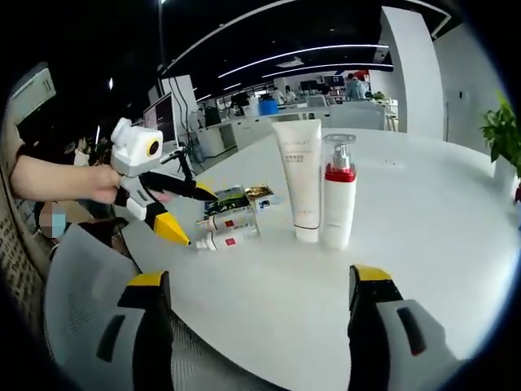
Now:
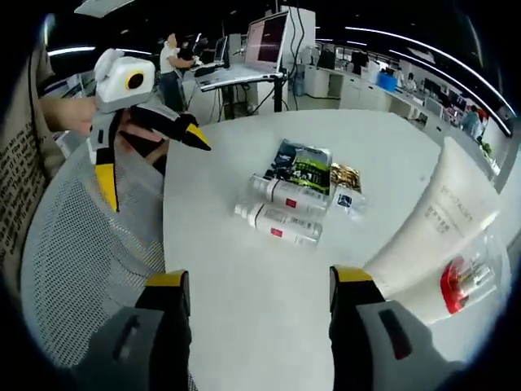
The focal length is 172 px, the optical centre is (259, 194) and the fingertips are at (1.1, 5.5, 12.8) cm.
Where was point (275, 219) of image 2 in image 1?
[224, 233]
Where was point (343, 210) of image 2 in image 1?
[266, 209]
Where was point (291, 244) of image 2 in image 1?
[244, 244]
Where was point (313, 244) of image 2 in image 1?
[257, 234]
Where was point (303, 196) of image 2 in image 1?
[234, 214]
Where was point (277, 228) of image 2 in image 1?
[228, 238]
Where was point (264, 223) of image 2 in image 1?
[219, 240]
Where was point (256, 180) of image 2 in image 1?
[200, 224]
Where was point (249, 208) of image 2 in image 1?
[205, 238]
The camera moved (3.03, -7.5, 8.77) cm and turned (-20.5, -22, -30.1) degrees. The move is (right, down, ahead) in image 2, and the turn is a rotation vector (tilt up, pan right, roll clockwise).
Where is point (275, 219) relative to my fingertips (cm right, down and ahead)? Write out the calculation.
In image 1: (224, 233)
Lens distortion: small
Corrected for the turn = (224, 233) rotated by (20.5, 22, 30.1) degrees = (290, 167)
Shift in y = 167 − 219 = -52 px
Pixels from centre = 167 − 194 = -27 px
Depth = (focal length × move down − pixels from centre × move ahead) / shift = (172 × (-7.5) − (-27) × 8.77) / (-52) = (-1290 − (-236.79)) / (-52) = -1053.21 / (-52) = 20.3 cm
Right of the camera = (x − centre x) × depth / focal length = (275 − 259) × 20.3 / 172 = 1.9 cm
Down from the camera = (y − centre y) × depth / focal length = (219 − 194) × 20.3 / 172 = 3.0 cm
Offset = (right, down, depth) − fingertips = (1.9, 3.0, 20.3) − (1.1, 5.5, 12.8) = (0.8, -2.5, 7.5) cm
Between the fingers? no
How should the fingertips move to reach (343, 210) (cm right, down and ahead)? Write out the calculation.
In image 1: (266, 209)
Lens distortion: small
Corrected for the turn = (266, 209) rotated by (20.5, 22, 30.1) degrees = (343, 168)
Shift in y = 168 − 210 = -42 px
Pixels from centre = 168 − 194 = -26 px
Depth = (focal length × move down − pixels from centre × move ahead) / shift = (172 × (-7.5) − (-26) × 8.77) / (-42) = (-1290 − (-228.02)) / (-42) = -1061.98 / (-42) = 25.3 cm
Right of the camera ≈ 13.7 cm
Down from the camera ≈ 2.6 cm
Offset = (right, down, depth) − fingertips = (13.7, 2.6, 25.3) − (1.1, 5.5, 12.8) = (12.6, -2.9, 12.5) cm
Between the fingers? no
